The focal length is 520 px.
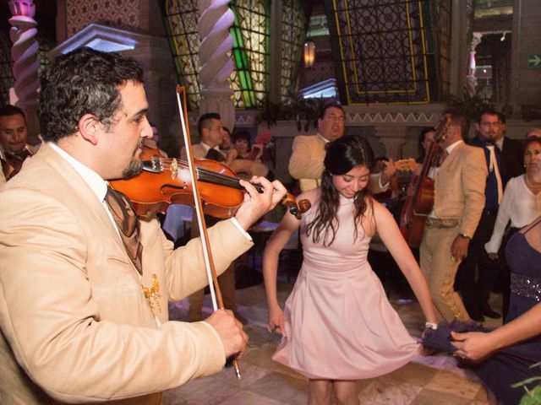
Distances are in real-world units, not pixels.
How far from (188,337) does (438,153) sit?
3257 millimetres

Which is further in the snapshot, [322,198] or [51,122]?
[322,198]

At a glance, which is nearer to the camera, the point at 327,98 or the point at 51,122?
the point at 51,122

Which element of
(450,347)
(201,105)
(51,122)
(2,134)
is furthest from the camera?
(201,105)

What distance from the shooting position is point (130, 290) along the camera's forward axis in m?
1.27

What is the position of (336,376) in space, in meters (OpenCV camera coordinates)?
(0.29, 0.78, 2.35)

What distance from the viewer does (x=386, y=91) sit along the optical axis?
733 cm

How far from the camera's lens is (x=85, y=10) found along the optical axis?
9.67 m

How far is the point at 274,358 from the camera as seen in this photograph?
98.4 inches

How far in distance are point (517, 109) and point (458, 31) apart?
4.64ft

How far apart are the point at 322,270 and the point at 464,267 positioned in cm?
246

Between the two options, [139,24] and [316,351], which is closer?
[316,351]

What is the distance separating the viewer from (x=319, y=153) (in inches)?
162

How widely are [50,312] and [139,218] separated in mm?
735

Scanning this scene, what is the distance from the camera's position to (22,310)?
1006 millimetres

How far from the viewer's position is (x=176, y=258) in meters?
1.73

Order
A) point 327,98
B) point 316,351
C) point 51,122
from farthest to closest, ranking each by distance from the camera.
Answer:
point 327,98
point 316,351
point 51,122

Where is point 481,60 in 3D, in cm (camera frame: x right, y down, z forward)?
(549, -371, 1363)

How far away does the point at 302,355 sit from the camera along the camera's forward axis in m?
2.43

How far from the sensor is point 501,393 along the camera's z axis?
195 centimetres

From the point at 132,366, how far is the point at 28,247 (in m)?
0.31

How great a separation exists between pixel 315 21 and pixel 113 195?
13.4m

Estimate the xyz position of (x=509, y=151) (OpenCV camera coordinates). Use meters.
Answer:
(2.26, -0.48, 4.95)
